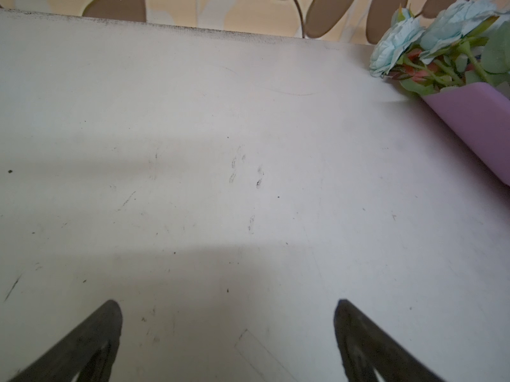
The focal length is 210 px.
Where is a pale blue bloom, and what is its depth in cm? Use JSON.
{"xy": [404, 32], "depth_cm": 28.4}
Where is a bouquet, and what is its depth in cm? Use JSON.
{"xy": [470, 48], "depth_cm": 25.8}
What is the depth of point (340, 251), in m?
0.172
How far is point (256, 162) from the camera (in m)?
0.208
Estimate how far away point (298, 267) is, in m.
0.161
